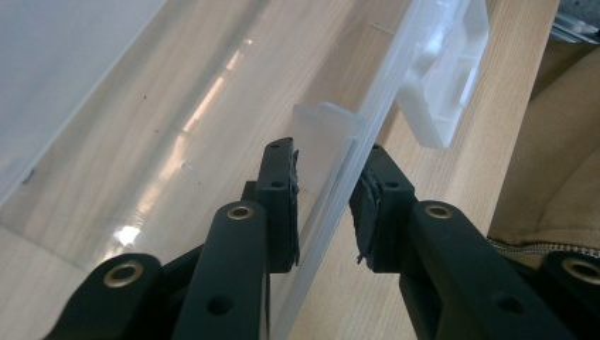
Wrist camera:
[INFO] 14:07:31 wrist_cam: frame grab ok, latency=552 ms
Prompt: Is the latch @ (442, 77) farther from the camera than the spot at pixel (125, 89), or is it the other way around?
Response: The spot at pixel (125, 89).

Prompt: The spot at pixel (474, 31) or the spot at pixel (382, 255), farther from camera?
Response: The spot at pixel (474, 31).

Prompt: From where this photo was taken, how far away is the spot at pixel (372, 189)?
Response: About 86 millimeters.

Prompt: What distance separates the spot at pixel (321, 234) from the spot at pixel (173, 111)?
Response: About 139 millimeters.

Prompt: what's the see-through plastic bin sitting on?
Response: It's sitting on a light wood-grain surface.

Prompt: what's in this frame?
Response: A black two-fingered gripper has its jaws on either side of the wall of a clear plastic container on a light wood-grain surface, with some brown fabric at the right edge.

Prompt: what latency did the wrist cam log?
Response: It logged a latency of 552 ms.

